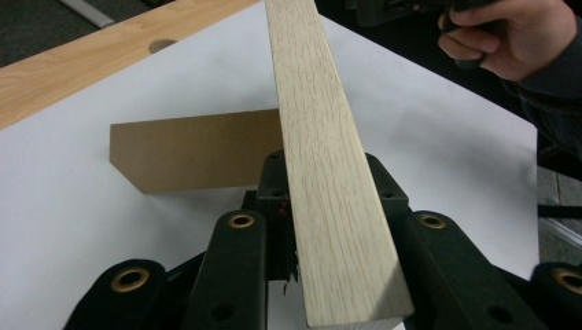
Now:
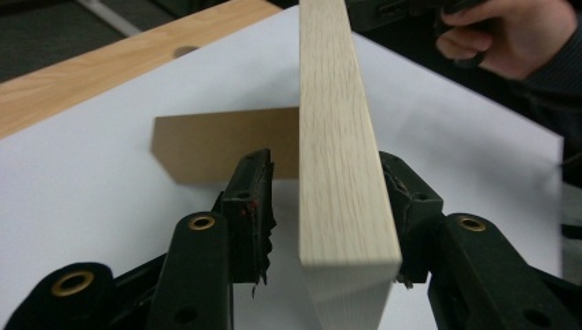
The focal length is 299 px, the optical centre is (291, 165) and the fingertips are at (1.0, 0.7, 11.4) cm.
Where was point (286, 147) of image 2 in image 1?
[260, 152]
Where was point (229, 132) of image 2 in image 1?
[198, 138]
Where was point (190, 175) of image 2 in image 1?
[157, 184]
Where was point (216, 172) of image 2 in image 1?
[186, 181]
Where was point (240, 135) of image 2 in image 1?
[211, 141]
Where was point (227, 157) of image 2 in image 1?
[196, 164]
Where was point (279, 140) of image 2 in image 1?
[253, 146]
